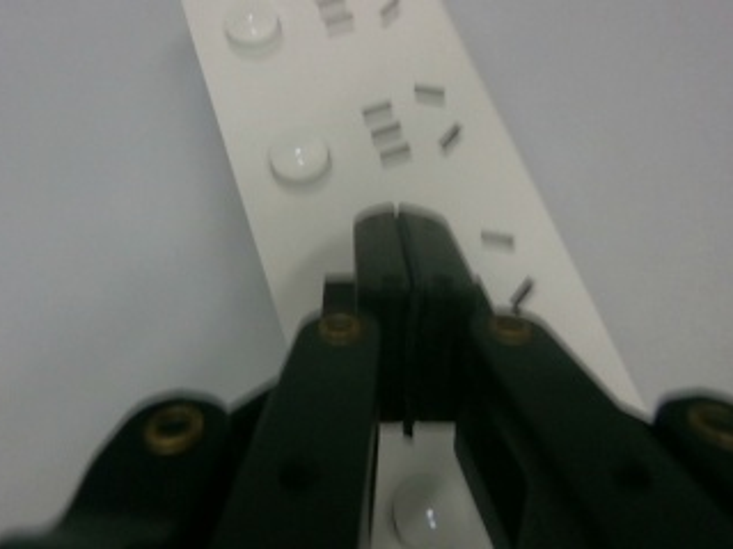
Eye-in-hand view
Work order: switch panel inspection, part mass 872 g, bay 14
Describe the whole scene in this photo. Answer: A dark gripper with brass-coloured rings at its joints points toward a long white panel lying at an angle on a plain pale grey surface. The panel has glossy white raised pieces along one side and small raised bars beside them. The picture is somewhat blurry.
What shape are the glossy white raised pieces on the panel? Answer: Round, like low domes
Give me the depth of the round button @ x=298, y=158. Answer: 121 mm
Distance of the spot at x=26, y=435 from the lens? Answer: 133 mm
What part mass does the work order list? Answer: The work order lists a part mass of 872 g.
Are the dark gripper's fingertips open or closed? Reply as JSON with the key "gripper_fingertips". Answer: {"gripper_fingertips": "closed"}
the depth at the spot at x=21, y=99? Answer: 165 mm
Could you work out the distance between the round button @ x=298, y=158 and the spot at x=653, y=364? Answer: 111 mm
